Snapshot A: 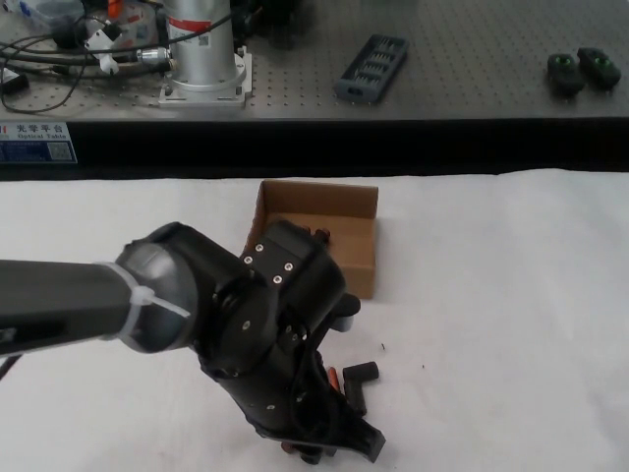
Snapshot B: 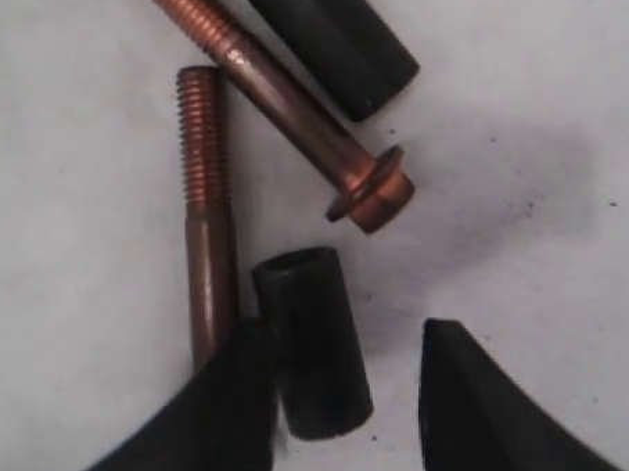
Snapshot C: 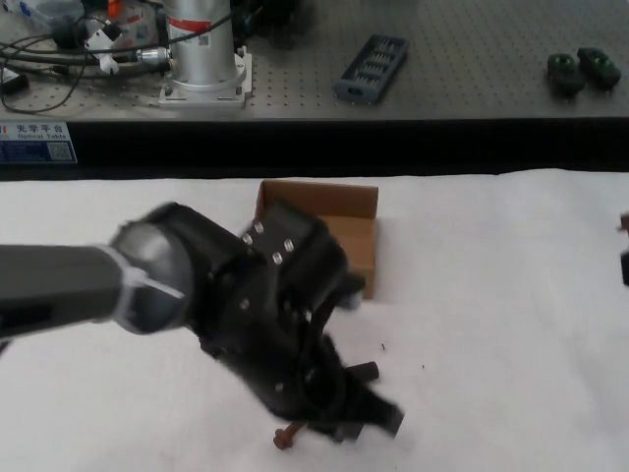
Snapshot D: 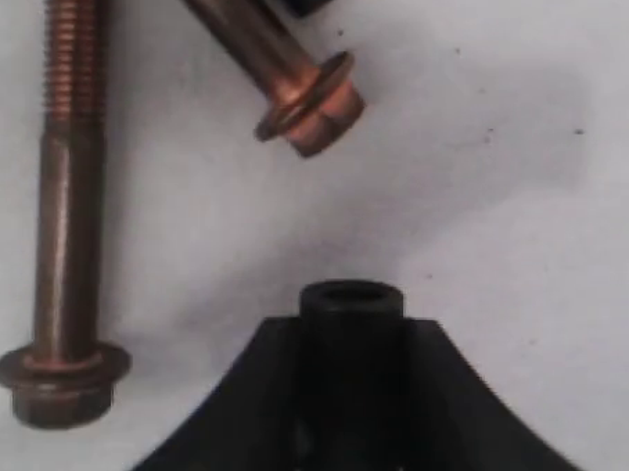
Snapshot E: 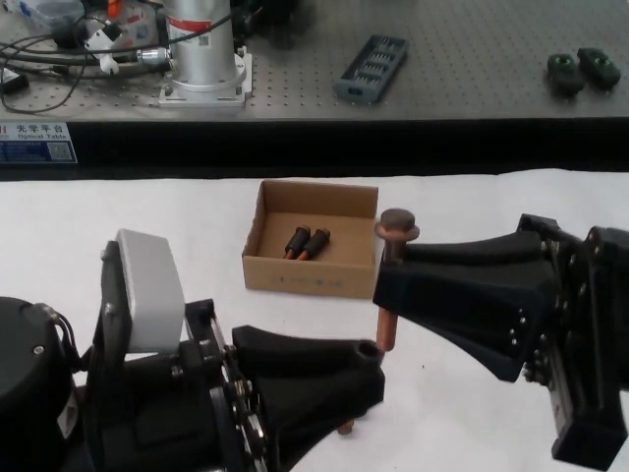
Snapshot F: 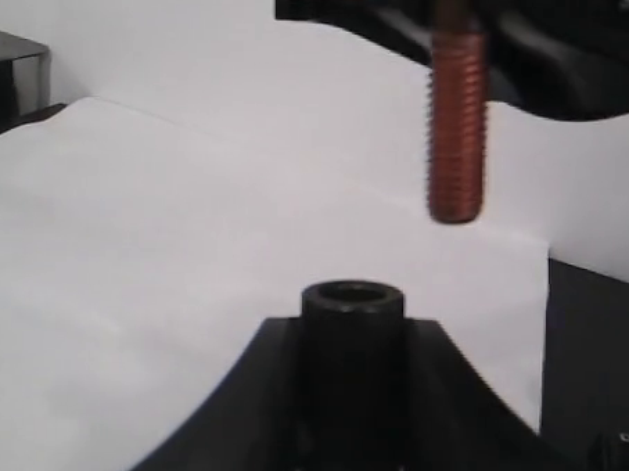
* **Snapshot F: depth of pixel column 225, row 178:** 712 mm
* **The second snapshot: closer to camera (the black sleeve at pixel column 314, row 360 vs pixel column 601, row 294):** the black sleeve at pixel column 314, row 360
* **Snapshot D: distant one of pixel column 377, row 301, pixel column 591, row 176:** pixel column 591, row 176
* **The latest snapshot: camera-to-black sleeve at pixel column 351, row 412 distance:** 107 mm
